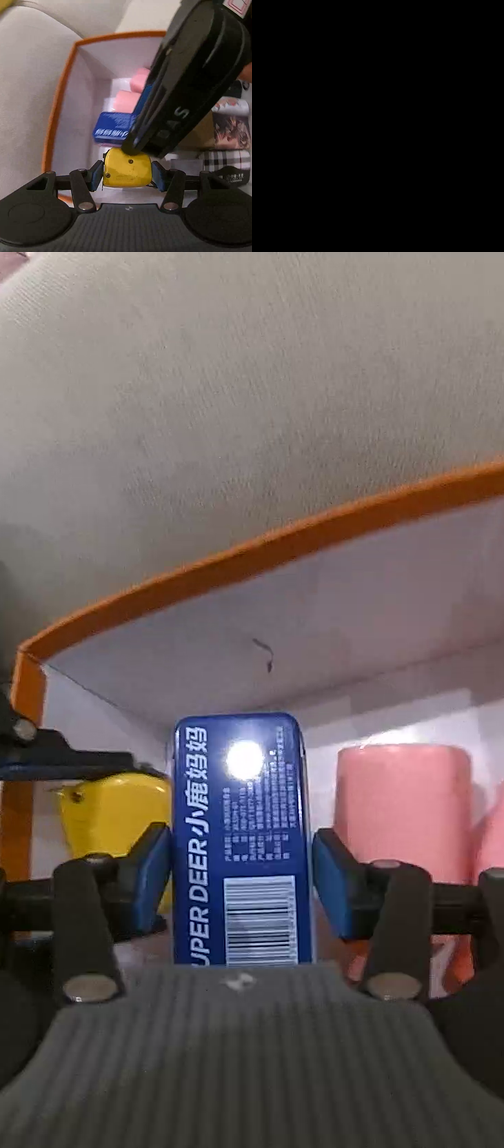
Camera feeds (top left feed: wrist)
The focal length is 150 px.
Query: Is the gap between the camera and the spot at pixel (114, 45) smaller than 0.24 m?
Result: Yes.
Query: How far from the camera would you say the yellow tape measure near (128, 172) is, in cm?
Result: 12.5 cm.
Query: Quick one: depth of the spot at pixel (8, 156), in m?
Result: 0.182 m.
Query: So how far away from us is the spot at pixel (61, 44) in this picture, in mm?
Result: 256 mm.
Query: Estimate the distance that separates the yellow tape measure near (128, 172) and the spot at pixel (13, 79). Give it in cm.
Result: 24.9 cm.
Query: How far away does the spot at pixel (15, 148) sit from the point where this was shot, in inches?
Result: 7.7 in.
